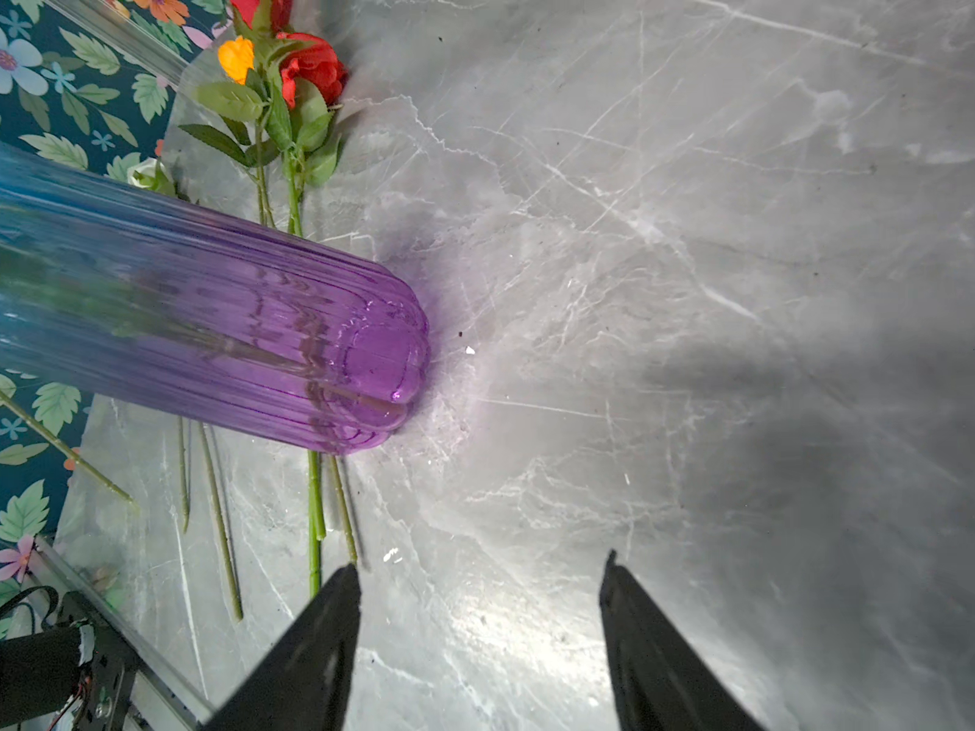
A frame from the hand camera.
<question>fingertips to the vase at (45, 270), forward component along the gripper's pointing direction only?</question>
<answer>3.2 inches</answer>
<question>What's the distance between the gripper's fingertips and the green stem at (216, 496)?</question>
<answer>13.0 inches</answer>
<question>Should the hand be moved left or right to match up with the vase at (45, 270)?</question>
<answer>Left</answer>
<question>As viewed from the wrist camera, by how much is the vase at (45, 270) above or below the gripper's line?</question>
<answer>1.9 inches up</answer>
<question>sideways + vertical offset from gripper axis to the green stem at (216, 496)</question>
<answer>8.3 inches left; 6.4 inches down</answer>
